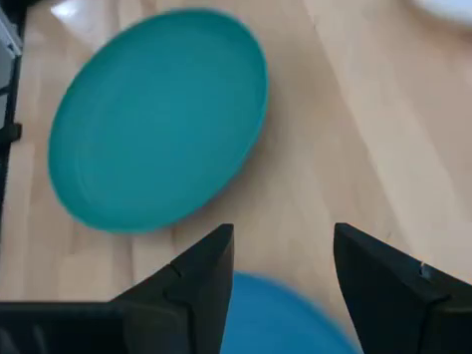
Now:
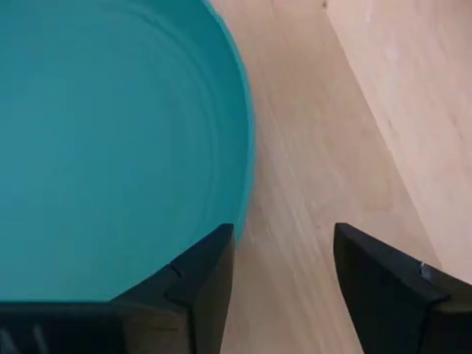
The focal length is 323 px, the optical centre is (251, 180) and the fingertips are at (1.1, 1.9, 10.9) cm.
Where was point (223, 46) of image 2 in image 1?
[256, 53]
